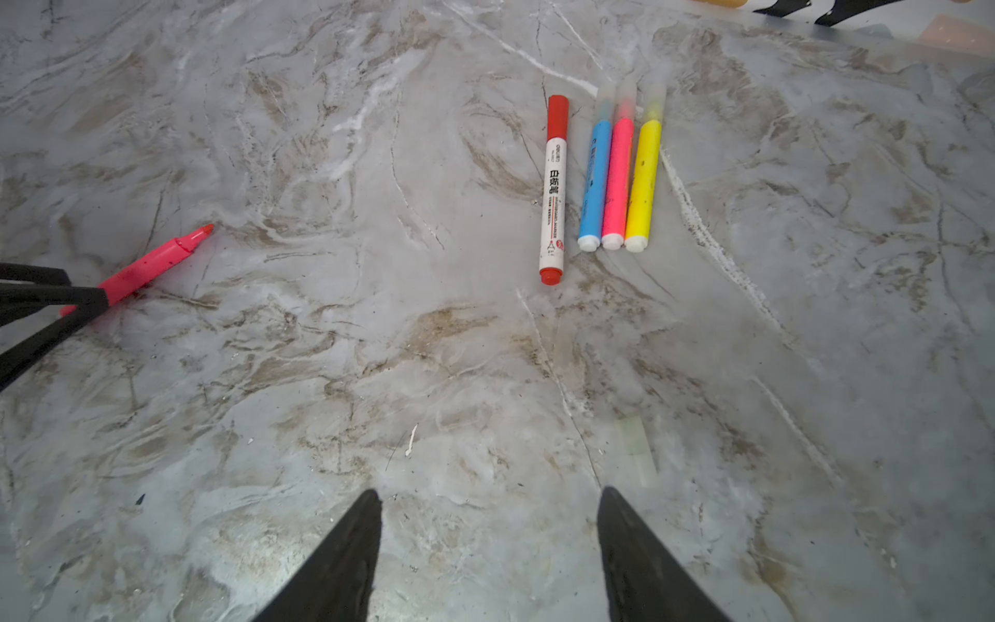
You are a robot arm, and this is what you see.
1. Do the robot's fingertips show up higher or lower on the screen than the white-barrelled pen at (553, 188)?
Lower
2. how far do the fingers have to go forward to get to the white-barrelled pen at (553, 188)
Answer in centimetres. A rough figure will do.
20 cm
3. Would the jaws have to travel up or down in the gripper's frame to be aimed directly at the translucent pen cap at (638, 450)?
Down
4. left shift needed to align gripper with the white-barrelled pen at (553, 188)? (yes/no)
No
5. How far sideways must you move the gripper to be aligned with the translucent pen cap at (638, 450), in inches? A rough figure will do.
Right 4 in
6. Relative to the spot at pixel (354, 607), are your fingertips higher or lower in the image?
Higher
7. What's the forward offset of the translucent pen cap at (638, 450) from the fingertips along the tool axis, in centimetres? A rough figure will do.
9 cm
